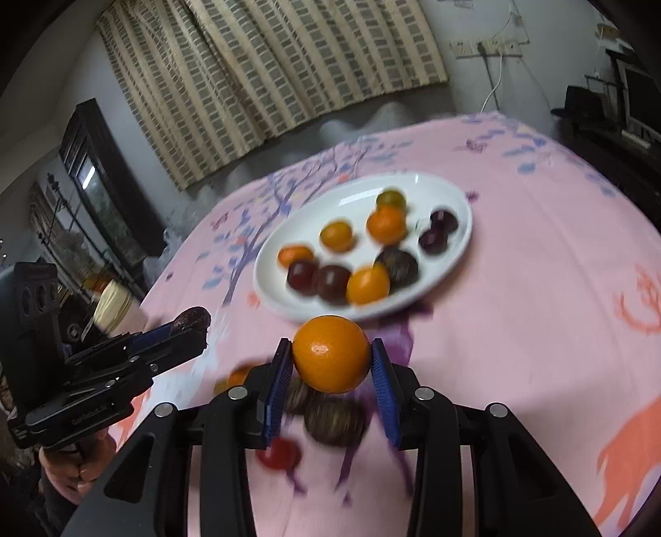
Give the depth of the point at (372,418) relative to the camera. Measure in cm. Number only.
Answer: 15.7
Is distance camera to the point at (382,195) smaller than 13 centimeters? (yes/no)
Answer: no
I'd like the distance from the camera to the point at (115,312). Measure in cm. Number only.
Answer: 29.4
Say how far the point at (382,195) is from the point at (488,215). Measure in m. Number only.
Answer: 0.130
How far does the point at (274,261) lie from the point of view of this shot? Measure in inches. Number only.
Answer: 12.6
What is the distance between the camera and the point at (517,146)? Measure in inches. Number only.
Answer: 11.8
